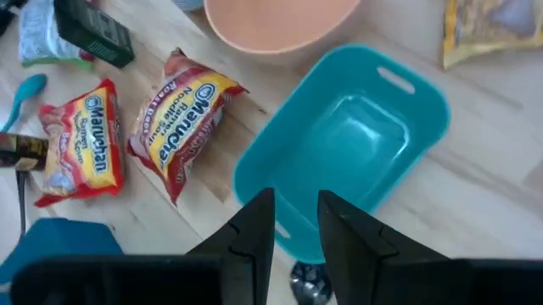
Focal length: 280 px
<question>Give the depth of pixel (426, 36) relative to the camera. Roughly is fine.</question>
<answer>Approx. 25 centimeters</answer>
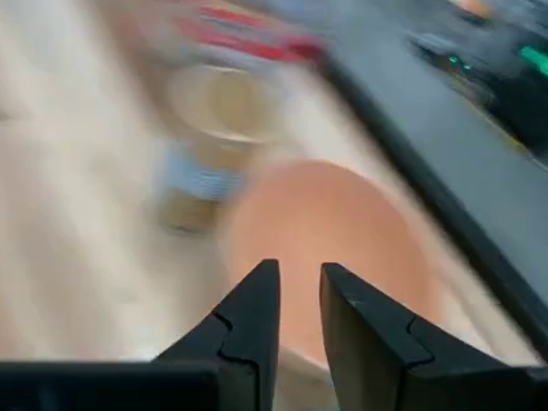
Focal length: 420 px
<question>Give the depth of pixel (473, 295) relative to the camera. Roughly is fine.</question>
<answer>Approx. 40 centimeters</answer>
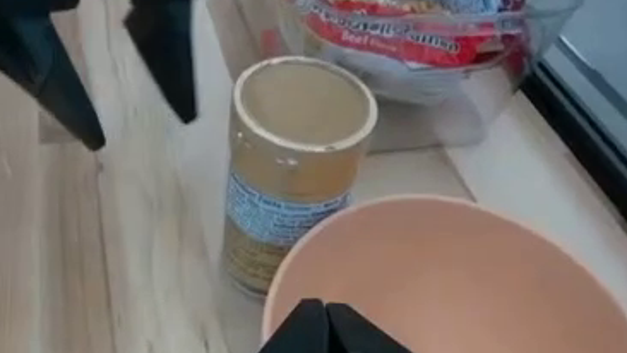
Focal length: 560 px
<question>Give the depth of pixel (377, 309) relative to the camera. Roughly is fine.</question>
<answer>Approx. 26 centimeters</answer>
